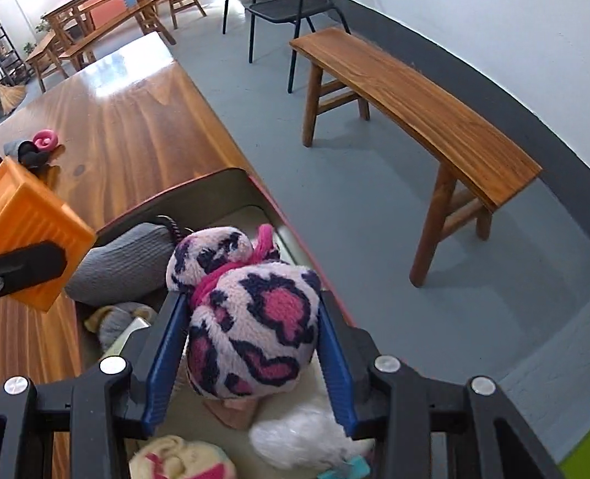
distance from point (14,332) to point (33,43) (centimetres):
478.8
deeper object, point (33,43) vs point (14,332):
point (33,43)
shallower of point (425,171) and point (95,208):
point (95,208)
farther from camera (point (129,148) vs point (509,204)):
point (509,204)
Distance (point (129,148), point (425,171)) (centimetres):
119.0
